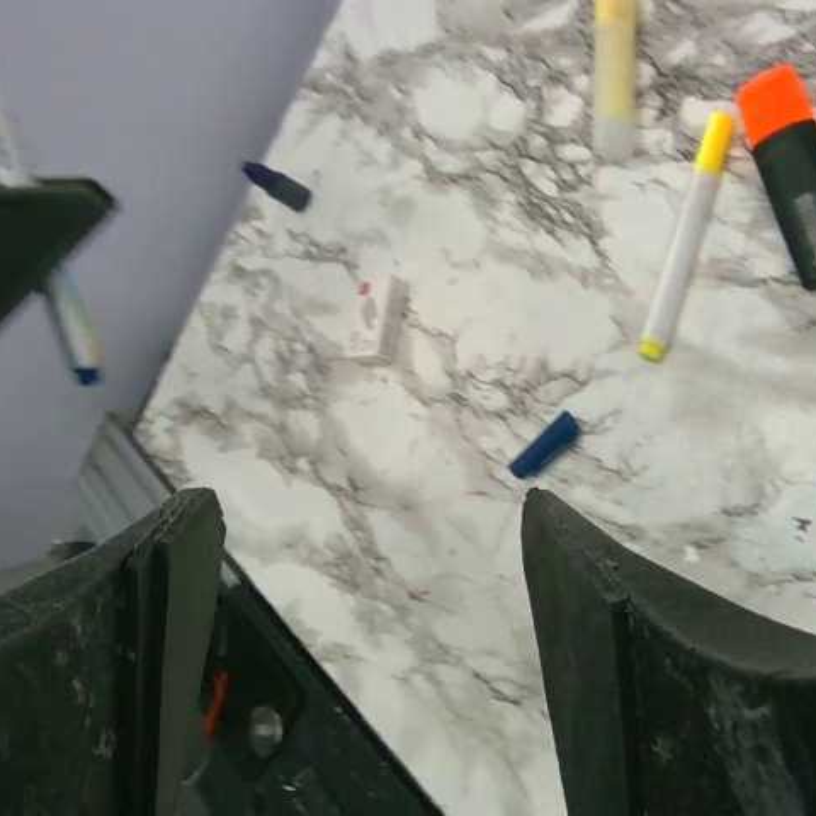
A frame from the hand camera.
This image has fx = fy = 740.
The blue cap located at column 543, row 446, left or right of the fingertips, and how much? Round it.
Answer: 0.08 meters right
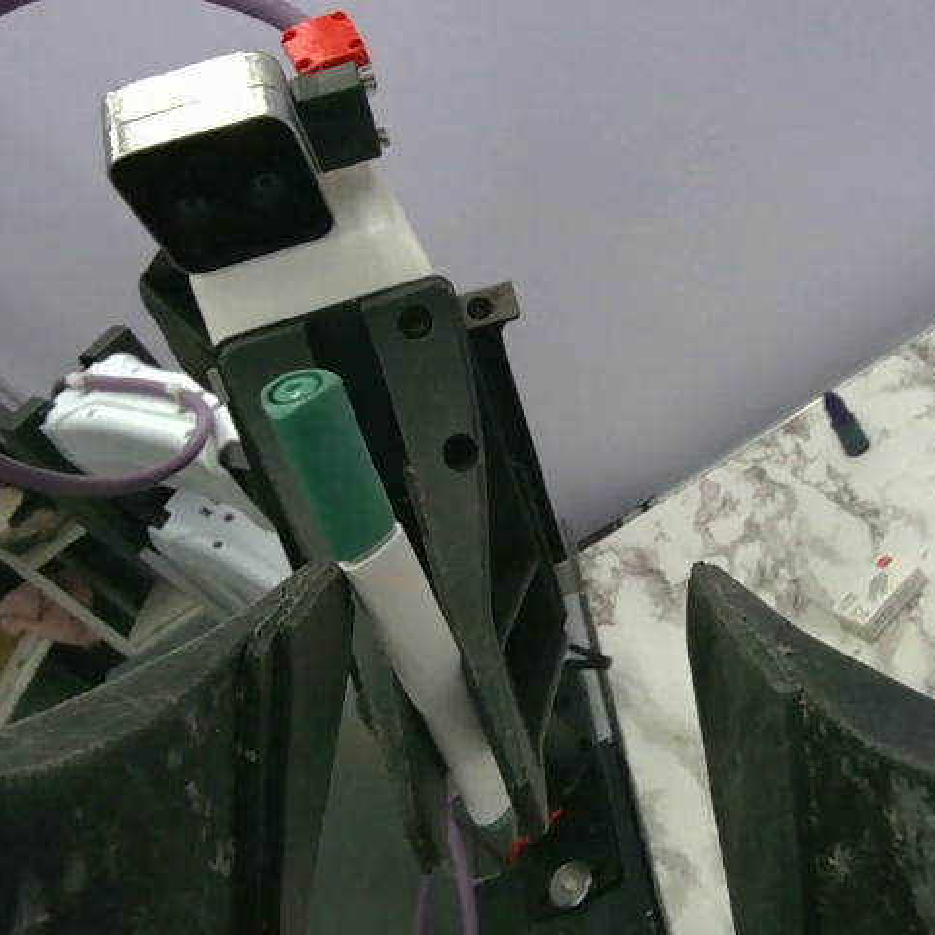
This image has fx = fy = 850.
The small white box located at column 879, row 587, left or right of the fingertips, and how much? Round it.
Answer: 0.22 meters right
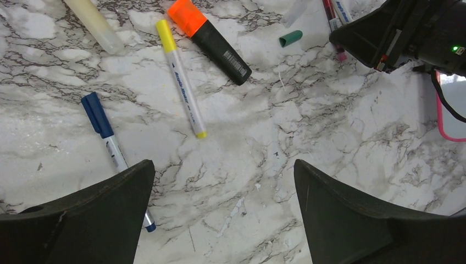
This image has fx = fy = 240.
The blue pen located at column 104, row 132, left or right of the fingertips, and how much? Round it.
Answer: 0.11 meters left
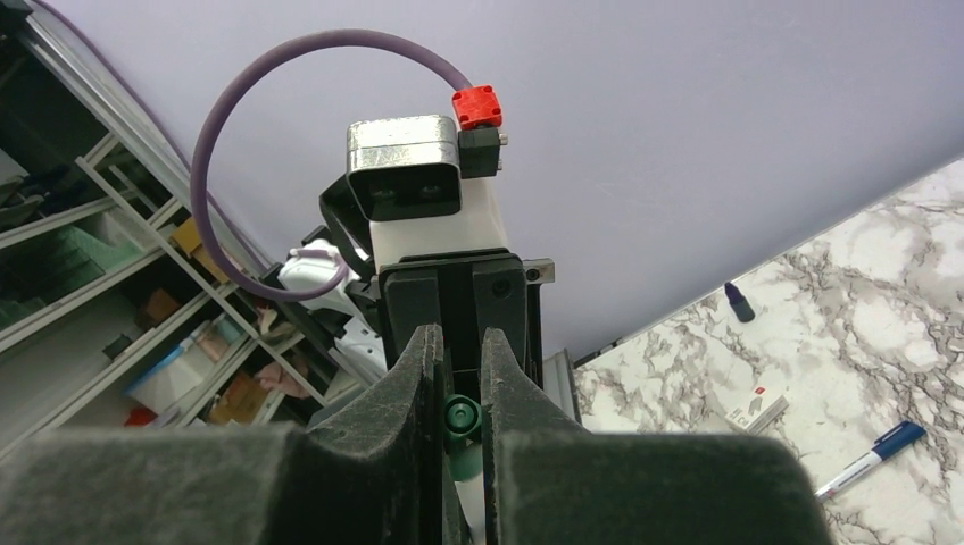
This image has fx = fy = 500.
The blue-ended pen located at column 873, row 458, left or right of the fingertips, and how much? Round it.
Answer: 0.33 meters right
